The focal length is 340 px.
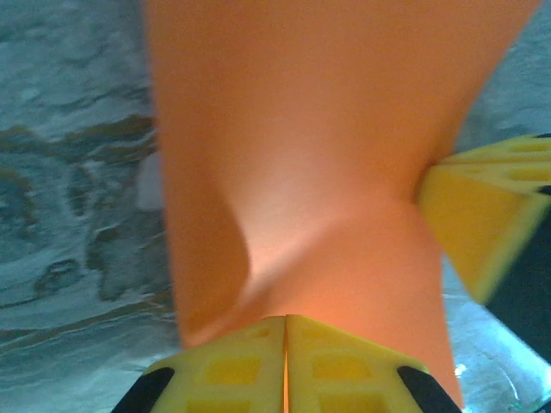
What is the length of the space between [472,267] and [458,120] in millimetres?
47

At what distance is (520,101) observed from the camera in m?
0.12

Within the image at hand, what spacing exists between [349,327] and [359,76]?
8.9 cm

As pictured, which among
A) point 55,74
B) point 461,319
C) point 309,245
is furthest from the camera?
point 461,319

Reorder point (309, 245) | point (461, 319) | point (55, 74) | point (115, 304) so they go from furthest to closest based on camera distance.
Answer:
1. point (461, 319)
2. point (309, 245)
3. point (115, 304)
4. point (55, 74)

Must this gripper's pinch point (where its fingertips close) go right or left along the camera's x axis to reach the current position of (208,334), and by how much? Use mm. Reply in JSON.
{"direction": "left", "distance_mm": 21}

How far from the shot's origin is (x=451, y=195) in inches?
3.84

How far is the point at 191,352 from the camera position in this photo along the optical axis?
0.07 m

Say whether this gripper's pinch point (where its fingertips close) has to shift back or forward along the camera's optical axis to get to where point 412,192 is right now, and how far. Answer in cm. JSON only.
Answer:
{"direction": "forward", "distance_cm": 1.8}

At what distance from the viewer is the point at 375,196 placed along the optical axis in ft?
0.34

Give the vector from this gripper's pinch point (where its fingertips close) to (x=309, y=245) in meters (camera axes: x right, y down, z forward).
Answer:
(0.007, -0.024, 0.006)

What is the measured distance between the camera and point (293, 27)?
0.232 ft

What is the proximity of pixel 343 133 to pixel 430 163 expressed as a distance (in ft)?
0.13

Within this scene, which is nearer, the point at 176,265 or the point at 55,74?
the point at 55,74

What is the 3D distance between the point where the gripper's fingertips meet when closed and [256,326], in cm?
1.4

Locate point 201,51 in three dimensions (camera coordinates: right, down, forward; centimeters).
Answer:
(-1.5, -3.0, 6.4)

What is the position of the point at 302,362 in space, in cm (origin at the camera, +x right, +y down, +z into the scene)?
(0.4, 3.0, 6.5)

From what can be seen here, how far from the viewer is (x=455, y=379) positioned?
8.02 inches

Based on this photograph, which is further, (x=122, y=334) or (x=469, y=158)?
(x=469, y=158)

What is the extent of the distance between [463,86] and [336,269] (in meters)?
0.07

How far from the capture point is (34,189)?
2.40 inches

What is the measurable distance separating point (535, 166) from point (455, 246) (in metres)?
0.03

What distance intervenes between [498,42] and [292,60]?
0.232 ft

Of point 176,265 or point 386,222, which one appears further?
point 386,222

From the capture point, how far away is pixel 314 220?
0.10m

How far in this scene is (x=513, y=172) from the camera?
0.09m

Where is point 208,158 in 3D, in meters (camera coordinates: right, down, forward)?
(-0.016, -0.011, 0.074)
